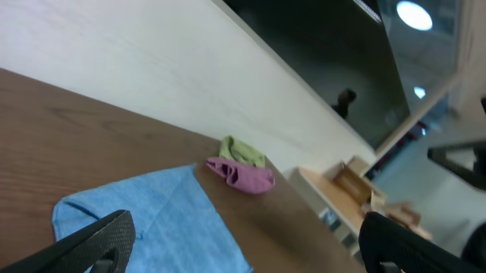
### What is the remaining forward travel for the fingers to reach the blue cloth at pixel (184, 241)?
0.224 m

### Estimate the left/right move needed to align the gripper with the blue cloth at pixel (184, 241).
0.100 m to the left

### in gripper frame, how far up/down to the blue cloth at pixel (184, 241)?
0.270 m down

